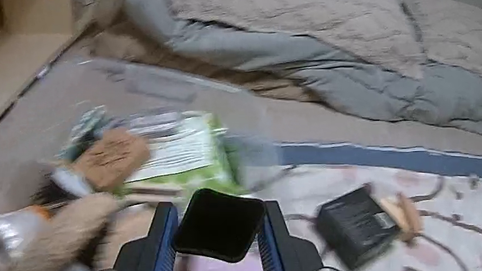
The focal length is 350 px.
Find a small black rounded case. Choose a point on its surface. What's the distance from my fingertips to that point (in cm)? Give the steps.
Where the fingertips would meet: pixel (213, 214), depth ≈ 13.1 cm
Small black rounded case: pixel (219, 225), depth ≈ 10.4 cm
Forward = object depth - fingertip depth = 10.4 - 13.1 = -2.7 cm
Right of the fingertips ≈ 0.2 cm
Down from the fingertips ≈ -0.4 cm
Distance = √(forward² + right² + down²) = √((-2.7)² + 0.2² + (-0.4)²) = 2.7 cm
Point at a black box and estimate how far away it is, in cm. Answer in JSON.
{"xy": [356, 223], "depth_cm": 44.5}
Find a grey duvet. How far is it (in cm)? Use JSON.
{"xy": [303, 32], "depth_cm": 78.4}
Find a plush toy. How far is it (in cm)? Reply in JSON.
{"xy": [61, 240], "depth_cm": 20.8}
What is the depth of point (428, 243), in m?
0.468
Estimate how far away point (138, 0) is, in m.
0.718
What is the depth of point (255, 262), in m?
0.254
